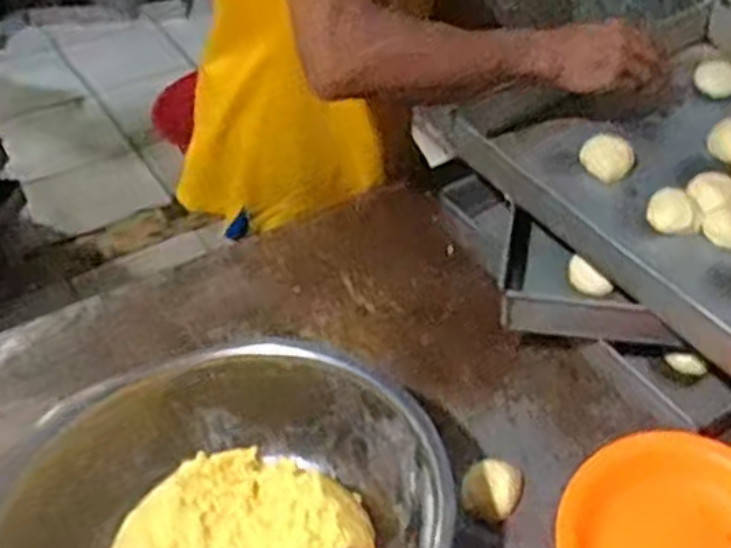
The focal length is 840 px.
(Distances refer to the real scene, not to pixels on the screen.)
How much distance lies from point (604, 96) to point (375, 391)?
0.451 metres

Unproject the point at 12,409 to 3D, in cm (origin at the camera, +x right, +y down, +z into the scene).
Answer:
(-33.5, 13.9, 95.7)

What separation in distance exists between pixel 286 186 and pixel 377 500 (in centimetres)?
50.1

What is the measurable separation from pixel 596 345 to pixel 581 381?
0.048m

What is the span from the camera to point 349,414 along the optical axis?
0.817m

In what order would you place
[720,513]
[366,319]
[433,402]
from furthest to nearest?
[366,319]
[433,402]
[720,513]

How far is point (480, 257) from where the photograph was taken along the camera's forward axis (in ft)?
3.401

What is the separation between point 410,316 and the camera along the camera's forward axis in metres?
0.998

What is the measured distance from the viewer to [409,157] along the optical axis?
3.555 feet

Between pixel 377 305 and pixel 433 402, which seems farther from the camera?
pixel 377 305

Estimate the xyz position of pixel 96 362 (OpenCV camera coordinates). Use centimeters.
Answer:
(-26.8, 9.7, 98.7)

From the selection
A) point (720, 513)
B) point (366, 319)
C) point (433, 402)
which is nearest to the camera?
point (720, 513)

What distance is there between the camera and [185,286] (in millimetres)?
1050

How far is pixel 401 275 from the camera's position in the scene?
3.432ft

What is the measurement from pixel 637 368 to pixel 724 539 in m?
0.212

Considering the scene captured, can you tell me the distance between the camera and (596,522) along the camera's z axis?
0.732 m

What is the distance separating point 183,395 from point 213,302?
7.70 inches

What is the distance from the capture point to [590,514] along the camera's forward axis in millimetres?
735

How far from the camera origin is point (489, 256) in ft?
3.371

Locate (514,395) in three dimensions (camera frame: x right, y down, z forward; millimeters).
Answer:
(164, 133, 905)

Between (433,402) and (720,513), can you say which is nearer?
(720,513)

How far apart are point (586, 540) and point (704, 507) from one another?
12.5 centimetres
